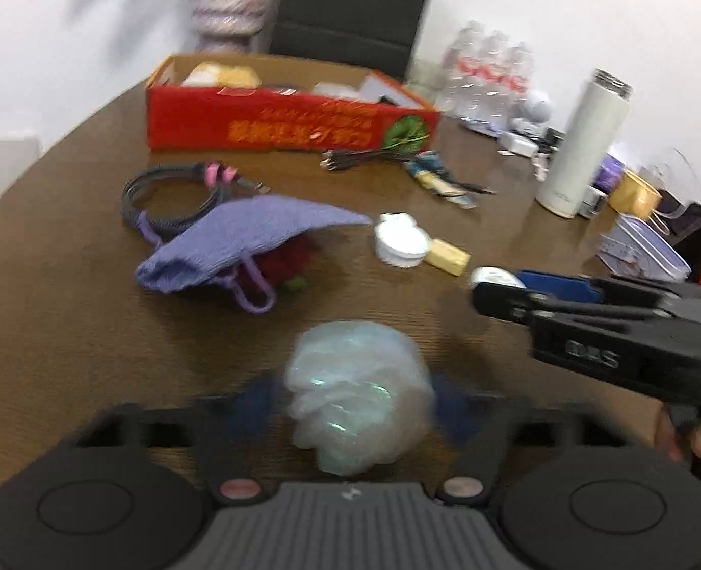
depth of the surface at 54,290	7 inches
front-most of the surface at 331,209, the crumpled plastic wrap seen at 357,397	The crumpled plastic wrap seen at 357,397
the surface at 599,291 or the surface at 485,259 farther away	The surface at 485,259
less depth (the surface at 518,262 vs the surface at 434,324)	The surface at 434,324
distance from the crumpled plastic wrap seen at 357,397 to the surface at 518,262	10 inches
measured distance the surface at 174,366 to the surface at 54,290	4 inches
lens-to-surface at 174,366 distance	7 inches
